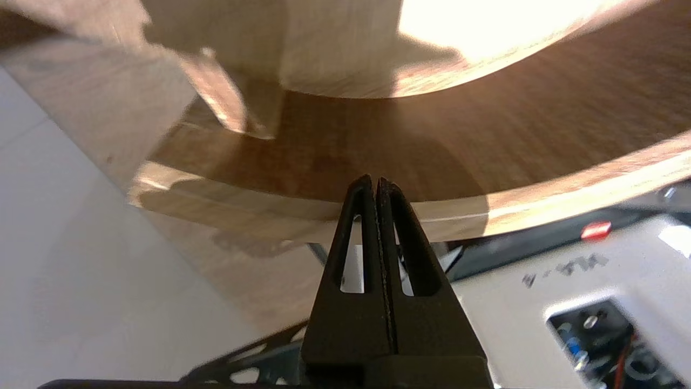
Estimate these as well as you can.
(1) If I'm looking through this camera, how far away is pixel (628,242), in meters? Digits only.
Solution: 0.273
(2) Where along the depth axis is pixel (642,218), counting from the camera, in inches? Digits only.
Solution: 11.3
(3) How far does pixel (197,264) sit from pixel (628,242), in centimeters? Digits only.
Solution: 97.9
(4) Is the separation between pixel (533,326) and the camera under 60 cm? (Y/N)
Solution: Y.
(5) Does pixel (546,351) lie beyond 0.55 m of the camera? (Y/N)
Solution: N.
